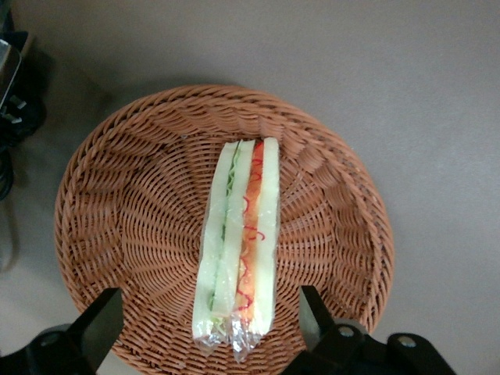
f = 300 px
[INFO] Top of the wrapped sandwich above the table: 0.132 m
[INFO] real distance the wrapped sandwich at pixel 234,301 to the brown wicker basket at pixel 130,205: 0.168 m
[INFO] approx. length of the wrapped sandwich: 0.150 m
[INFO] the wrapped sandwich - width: 0.051 m
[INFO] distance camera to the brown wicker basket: 0.298 m
